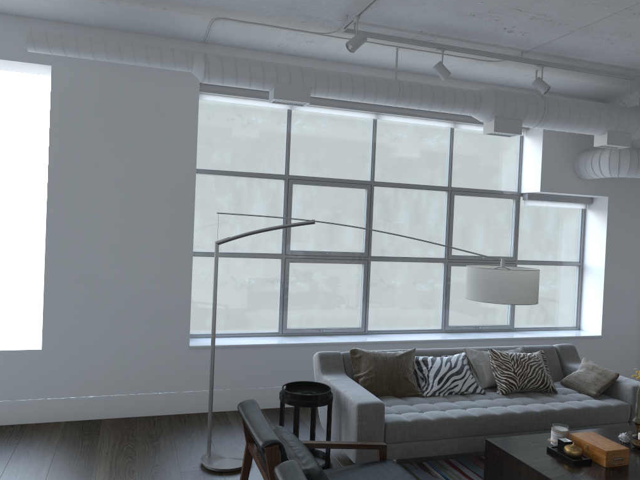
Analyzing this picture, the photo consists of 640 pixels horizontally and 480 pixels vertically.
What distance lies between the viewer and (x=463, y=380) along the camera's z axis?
4.43m

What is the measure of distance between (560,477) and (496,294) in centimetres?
101

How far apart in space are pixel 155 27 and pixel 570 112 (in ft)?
12.3

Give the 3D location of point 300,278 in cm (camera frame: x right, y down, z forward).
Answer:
(-72, 141, 2064)

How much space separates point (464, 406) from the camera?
412 centimetres

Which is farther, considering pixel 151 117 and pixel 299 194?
pixel 299 194

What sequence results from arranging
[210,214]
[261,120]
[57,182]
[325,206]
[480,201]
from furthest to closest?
[480,201]
[325,206]
[261,120]
[210,214]
[57,182]

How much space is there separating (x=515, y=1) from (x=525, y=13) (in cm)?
24

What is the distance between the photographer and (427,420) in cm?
379

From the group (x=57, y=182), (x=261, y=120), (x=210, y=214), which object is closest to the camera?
(x=57, y=182)

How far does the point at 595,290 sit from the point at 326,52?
4.11 meters

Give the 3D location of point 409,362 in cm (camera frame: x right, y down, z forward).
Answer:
(71, 97, 444)

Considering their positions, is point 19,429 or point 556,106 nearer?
point 19,429

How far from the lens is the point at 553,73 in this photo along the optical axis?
530cm

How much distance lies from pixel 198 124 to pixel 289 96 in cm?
1546

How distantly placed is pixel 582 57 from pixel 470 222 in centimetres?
2143

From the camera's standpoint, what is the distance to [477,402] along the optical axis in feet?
13.9

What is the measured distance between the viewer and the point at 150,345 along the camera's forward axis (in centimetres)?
479

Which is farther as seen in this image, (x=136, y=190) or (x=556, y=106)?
(x=556, y=106)

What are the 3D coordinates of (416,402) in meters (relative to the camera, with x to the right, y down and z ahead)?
(0.71, 1.21, 4.17)

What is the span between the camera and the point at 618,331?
21.0 feet

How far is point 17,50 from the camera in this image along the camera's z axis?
4399 mm

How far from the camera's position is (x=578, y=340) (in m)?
6.23
